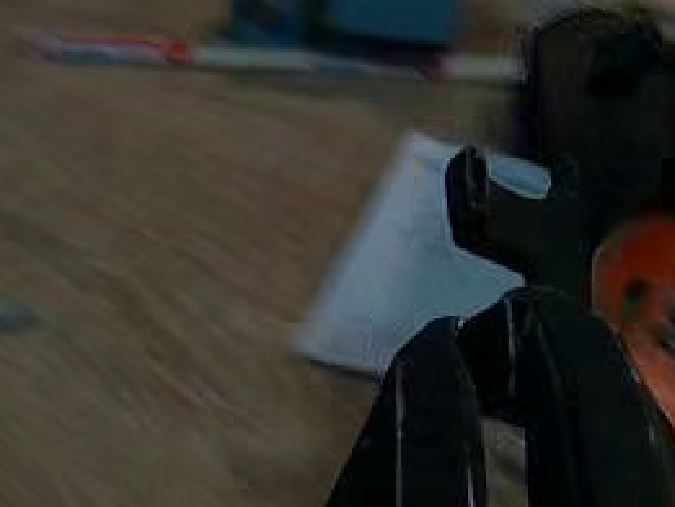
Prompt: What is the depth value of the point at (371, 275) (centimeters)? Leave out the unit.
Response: 25.8

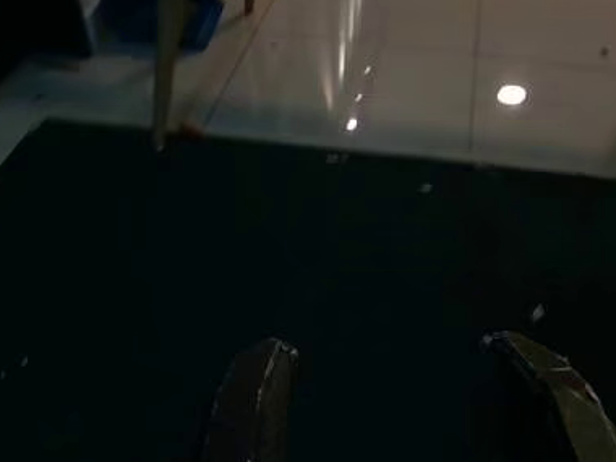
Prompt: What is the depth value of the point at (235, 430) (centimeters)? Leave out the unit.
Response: 7.9

